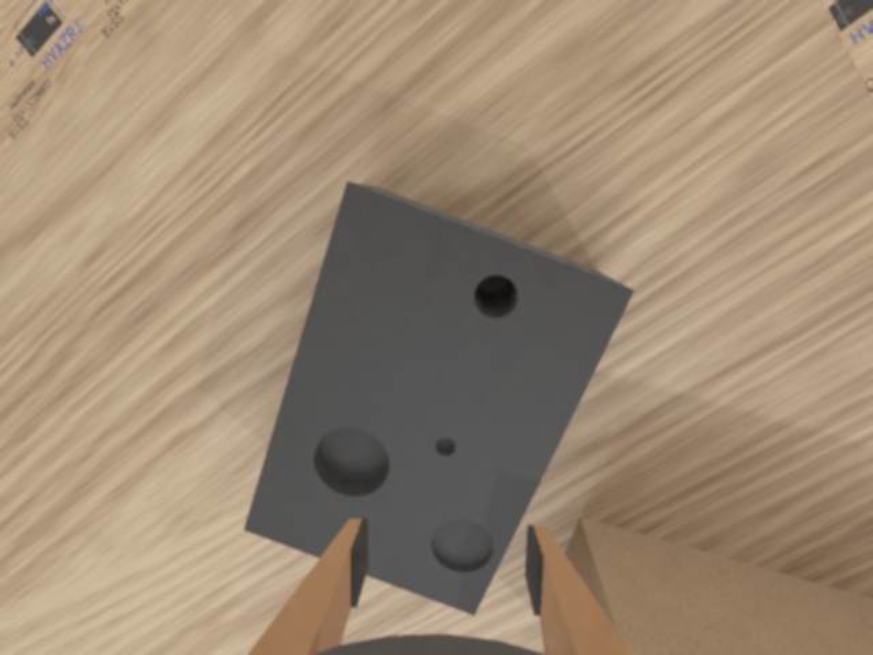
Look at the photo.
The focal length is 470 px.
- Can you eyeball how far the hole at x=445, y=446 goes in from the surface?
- ~0.5cm
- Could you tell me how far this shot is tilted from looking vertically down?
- ~15°
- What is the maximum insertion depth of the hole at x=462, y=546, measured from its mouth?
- ~0.5cm
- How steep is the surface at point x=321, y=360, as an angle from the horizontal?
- ~0°
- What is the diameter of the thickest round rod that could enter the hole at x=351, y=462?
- ~3.6cm
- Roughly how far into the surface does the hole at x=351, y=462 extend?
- ~1.2cm
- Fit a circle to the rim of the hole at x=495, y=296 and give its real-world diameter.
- ~1.8cm
